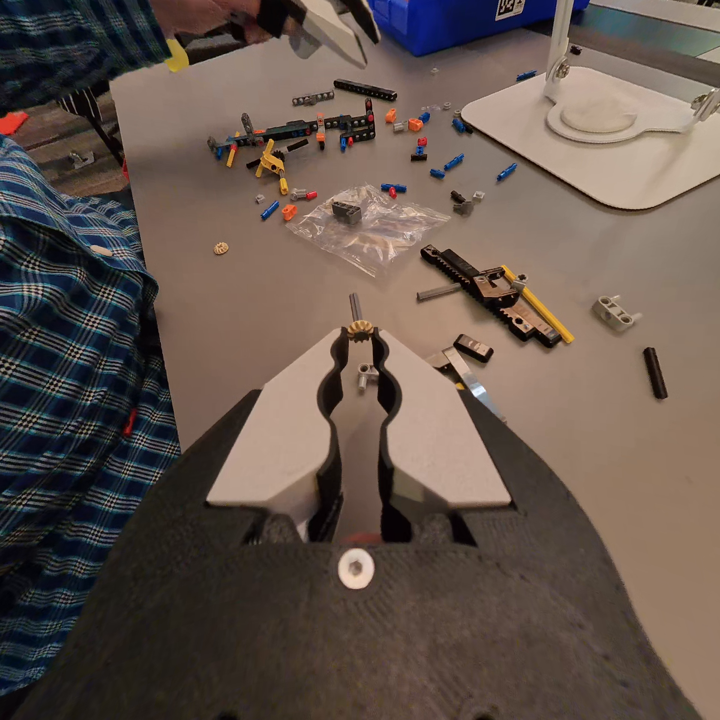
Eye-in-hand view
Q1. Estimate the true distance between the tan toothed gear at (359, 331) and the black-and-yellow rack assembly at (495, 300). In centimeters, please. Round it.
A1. Straight-line distance, the tan toothed gear at (359, 331) to the black-and-yellow rack assembly at (495, 300): 11 centimeters.

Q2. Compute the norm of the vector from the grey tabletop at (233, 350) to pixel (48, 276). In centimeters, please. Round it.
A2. The 3D distance between the grey tabletop at (233, 350) and pixel (48, 276) comes to 10 centimeters.

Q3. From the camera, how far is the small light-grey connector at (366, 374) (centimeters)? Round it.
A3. Measured from the camera, the small light-grey connector at (366, 374) is 19 centimeters away.

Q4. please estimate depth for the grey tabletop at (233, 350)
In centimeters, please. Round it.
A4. The grey tabletop at (233, 350) sits 21 centimeters from the camera.

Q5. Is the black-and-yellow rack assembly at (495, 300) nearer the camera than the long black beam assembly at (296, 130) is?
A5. yes

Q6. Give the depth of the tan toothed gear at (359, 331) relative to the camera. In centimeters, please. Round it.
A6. The tan toothed gear at (359, 331) is at a depth of 14 centimeters.

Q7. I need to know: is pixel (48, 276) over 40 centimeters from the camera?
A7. no

